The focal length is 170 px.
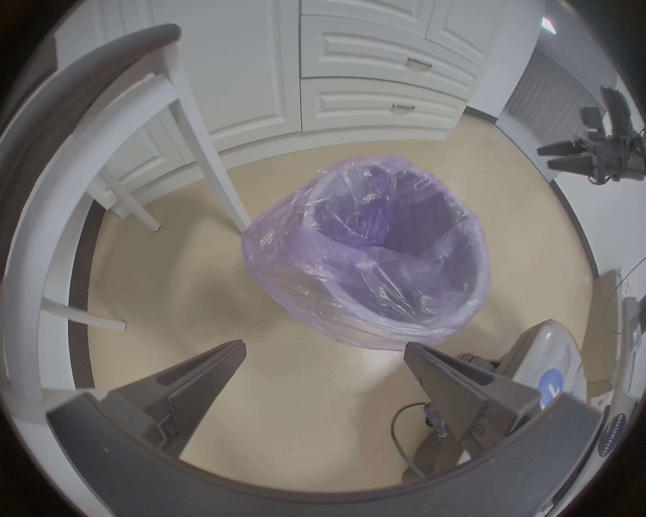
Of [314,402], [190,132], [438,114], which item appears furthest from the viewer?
[438,114]

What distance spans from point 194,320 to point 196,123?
1.305 ft

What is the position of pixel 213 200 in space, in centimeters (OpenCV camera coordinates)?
(-34.8, -18.5, 48.2)

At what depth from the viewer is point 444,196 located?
0.676 feet

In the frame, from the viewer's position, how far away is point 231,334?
1.107 ft

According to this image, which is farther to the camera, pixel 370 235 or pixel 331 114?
pixel 331 114

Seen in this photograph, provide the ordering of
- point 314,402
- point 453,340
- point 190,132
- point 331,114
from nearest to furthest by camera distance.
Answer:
point 190,132, point 314,402, point 453,340, point 331,114

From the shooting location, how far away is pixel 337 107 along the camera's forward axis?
458 millimetres

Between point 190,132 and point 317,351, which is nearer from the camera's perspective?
point 190,132

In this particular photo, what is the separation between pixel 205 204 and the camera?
0.476 metres

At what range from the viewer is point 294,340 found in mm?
338

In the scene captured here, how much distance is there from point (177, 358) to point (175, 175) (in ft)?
1.867

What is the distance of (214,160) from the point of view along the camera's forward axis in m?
0.213

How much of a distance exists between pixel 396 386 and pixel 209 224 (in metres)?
0.630

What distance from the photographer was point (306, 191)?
0.638 feet

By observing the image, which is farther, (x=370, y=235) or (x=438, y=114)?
(x=438, y=114)

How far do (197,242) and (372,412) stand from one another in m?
0.601

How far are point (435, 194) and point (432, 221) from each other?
0.129ft

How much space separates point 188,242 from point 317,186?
17.40 inches

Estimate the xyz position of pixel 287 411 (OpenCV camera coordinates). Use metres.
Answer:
(-0.072, 0.307, 0.278)

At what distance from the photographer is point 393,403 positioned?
0.287 metres

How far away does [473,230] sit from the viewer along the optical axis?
181mm

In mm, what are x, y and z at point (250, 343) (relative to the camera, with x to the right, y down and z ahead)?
(-155, 180, 332)
